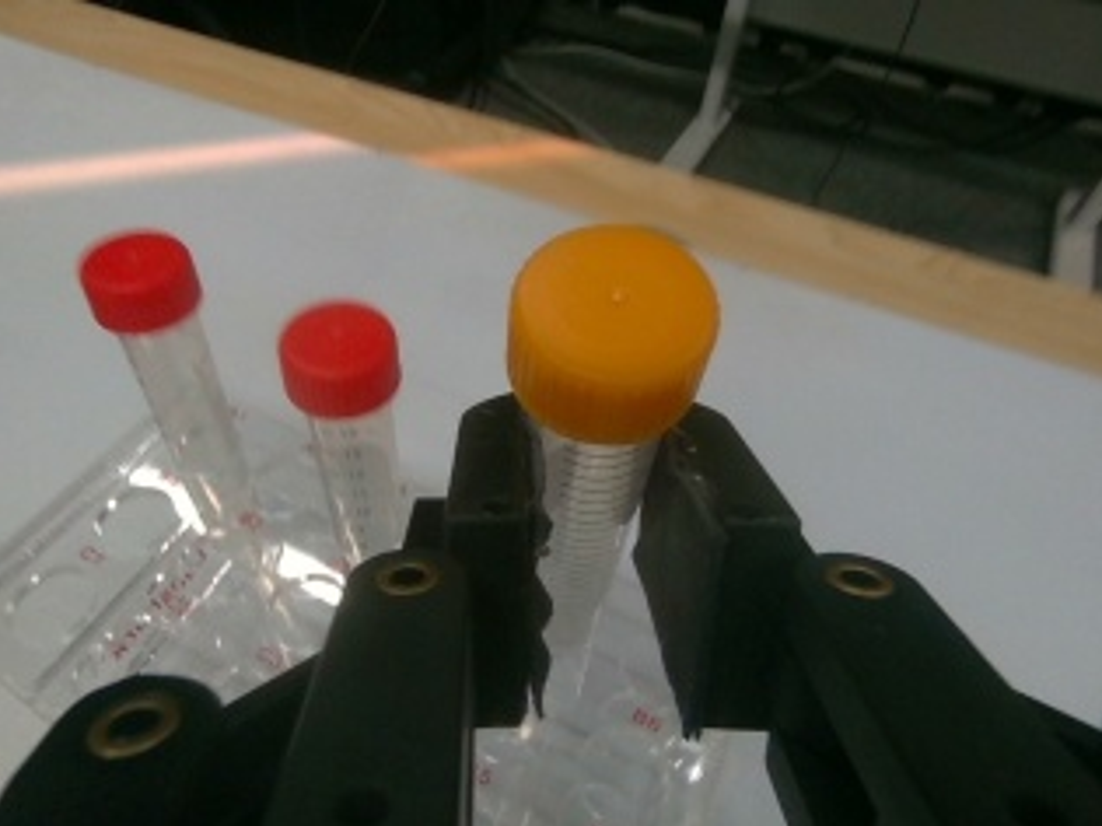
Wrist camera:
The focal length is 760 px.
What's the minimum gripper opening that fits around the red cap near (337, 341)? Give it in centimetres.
about 2.0 centimetres
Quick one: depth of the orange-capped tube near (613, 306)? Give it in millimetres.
about 61 millimetres
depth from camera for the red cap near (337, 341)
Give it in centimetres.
about 13.3 centimetres
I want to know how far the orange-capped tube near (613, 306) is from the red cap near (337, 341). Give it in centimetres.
about 8.2 centimetres
